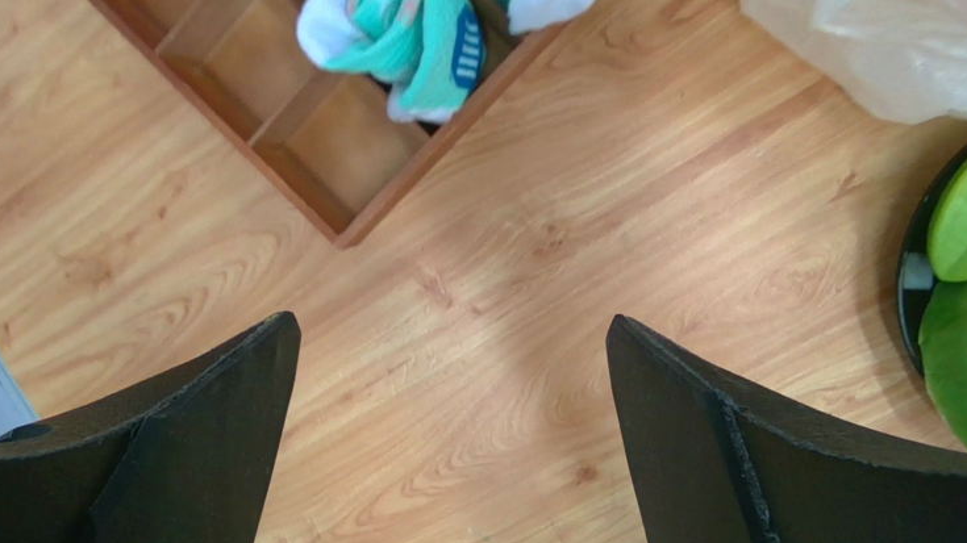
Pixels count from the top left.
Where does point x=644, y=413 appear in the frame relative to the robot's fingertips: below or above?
below
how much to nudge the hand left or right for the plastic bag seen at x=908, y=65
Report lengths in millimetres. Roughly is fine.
right by 228
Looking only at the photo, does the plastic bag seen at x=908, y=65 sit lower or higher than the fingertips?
higher
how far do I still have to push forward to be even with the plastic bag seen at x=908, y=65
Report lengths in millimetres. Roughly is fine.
177
